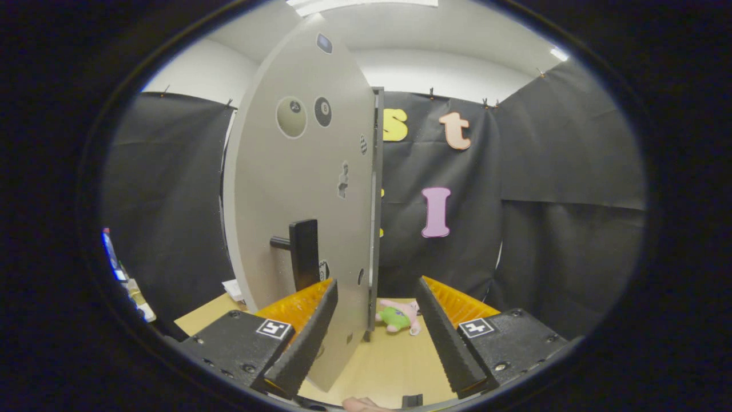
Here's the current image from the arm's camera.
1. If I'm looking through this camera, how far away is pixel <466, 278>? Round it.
93 centimetres
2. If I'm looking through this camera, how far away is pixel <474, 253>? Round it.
91 centimetres
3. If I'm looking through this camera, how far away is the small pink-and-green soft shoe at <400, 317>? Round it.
56 centimetres
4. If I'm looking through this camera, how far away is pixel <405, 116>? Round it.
90 centimetres
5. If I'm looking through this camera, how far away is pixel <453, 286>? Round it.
96 centimetres
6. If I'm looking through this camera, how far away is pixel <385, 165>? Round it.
95 centimetres
